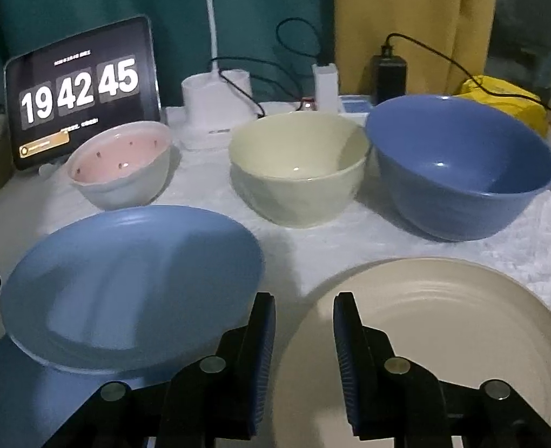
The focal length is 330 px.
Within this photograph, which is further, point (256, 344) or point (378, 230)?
point (378, 230)

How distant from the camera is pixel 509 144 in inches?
9.71

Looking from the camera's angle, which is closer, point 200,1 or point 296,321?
point 296,321

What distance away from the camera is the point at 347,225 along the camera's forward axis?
11.15 inches

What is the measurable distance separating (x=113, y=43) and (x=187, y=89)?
14.2 cm

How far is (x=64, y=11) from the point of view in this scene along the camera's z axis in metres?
0.367

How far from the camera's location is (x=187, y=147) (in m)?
0.401

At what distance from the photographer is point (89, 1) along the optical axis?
0.370 meters

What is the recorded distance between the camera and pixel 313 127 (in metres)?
0.311

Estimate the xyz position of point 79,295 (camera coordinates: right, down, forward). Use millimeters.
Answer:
(-151, 55, 219)

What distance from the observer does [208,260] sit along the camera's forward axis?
9.80 inches

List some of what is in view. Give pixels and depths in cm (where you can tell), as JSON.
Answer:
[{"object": "white desk", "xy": [497, 251], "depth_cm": 23.8}, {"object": "cream bowl", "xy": [300, 167], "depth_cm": 33.2}, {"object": "blue bowl", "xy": [462, 164], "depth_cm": 29.2}, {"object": "darker blue plate", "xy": [17, 413]}, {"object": "light blue plate", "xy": [130, 288], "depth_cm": 23.4}, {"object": "pink bowl", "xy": [122, 164], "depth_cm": 36.1}]

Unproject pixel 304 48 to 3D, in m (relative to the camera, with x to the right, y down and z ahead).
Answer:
(0.037, -0.249, 0.423)

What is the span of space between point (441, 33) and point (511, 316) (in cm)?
36.8

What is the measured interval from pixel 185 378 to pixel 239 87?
387 millimetres

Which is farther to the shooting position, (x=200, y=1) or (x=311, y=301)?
(x=200, y=1)

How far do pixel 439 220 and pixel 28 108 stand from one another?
52.8 cm

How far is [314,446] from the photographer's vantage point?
14.9cm
